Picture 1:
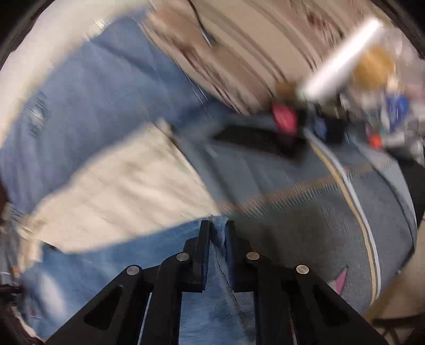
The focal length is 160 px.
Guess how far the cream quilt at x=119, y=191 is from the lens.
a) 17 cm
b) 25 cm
b) 25 cm
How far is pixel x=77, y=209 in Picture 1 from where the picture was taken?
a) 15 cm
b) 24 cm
b) 24 cm
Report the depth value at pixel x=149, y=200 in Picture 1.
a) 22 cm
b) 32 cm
a) 22 cm
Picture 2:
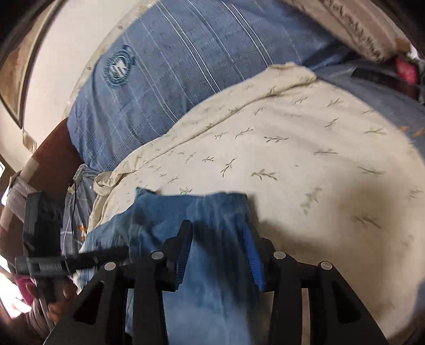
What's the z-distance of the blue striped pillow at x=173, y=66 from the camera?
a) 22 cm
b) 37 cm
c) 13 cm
b) 37 cm
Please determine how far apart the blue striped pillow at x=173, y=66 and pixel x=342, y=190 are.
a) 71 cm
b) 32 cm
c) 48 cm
c) 48 cm
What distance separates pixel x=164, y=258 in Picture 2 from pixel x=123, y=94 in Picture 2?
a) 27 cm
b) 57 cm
b) 57 cm
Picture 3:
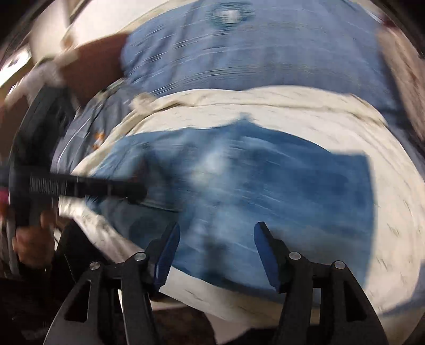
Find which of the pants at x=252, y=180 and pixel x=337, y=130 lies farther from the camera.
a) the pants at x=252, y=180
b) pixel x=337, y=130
b) pixel x=337, y=130
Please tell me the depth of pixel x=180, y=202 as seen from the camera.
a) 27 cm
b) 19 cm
b) 19 cm
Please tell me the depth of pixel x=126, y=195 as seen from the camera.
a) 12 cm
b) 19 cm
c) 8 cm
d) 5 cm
b) 19 cm
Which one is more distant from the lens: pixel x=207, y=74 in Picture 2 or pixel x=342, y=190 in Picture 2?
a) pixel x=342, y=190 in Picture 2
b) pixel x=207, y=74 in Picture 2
b) pixel x=207, y=74 in Picture 2
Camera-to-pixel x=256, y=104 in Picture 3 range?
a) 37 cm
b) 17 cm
a) 37 cm
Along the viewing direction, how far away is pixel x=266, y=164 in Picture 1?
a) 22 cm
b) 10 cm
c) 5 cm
a) 22 cm
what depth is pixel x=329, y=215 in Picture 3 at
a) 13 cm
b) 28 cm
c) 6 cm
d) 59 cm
a) 13 cm
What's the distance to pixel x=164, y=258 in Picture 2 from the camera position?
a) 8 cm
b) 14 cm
a) 8 cm
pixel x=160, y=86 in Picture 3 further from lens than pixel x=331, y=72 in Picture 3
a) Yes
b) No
a) Yes
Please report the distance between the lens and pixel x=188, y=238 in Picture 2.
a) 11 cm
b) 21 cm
a) 11 cm
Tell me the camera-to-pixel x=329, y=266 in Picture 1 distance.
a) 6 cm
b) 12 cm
b) 12 cm
